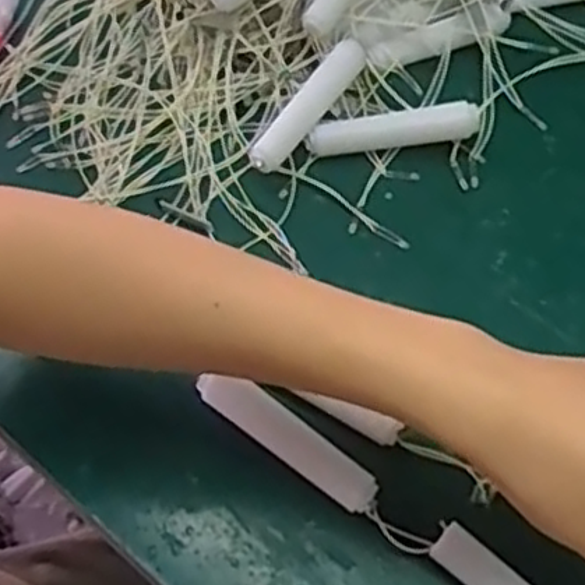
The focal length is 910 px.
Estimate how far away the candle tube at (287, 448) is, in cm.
39.5
